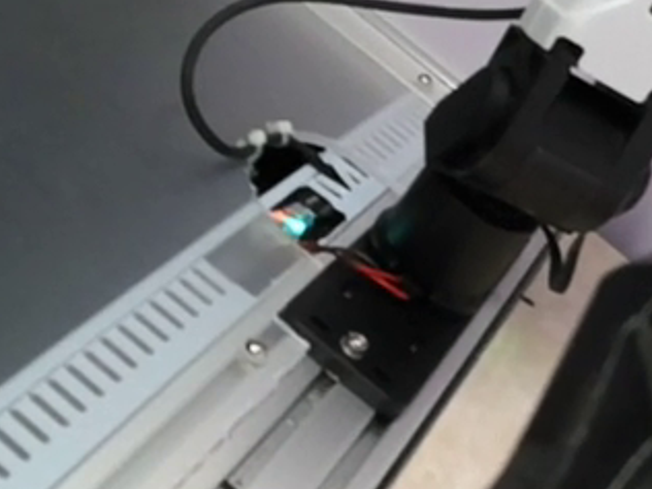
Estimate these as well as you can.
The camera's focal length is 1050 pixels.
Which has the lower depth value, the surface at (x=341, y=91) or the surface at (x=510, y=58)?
the surface at (x=510, y=58)
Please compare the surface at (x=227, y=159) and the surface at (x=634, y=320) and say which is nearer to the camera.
the surface at (x=634, y=320)
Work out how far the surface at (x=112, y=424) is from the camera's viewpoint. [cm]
38.0 centimetres
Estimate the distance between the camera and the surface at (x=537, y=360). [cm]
53.5 centimetres
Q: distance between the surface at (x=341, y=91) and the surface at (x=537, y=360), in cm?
20.5 centimetres
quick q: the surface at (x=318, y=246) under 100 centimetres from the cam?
yes
